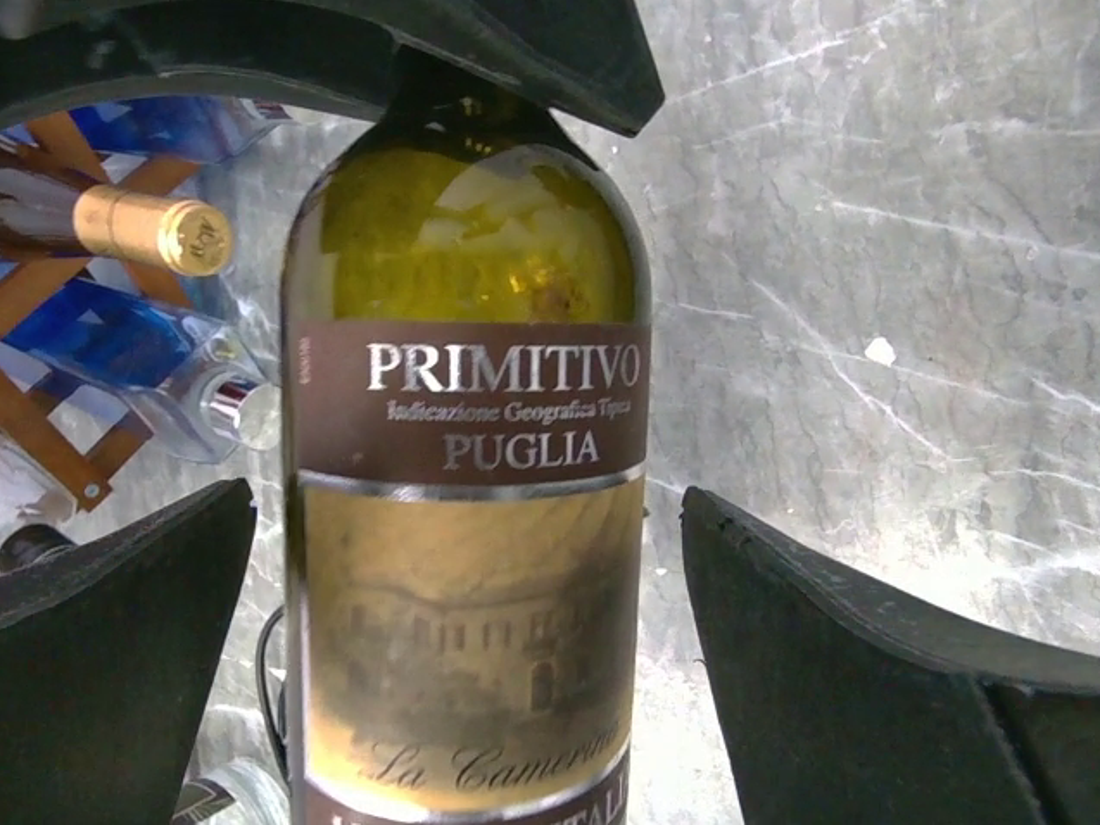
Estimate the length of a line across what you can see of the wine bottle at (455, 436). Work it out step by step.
Actual size ~ 6.5 cm
Opposite edges: (285, 436), (644, 436)
Size in pixels = 644 - 285 = 359 px
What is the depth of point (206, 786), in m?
0.45
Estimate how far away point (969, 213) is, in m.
0.25
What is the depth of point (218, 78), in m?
0.14
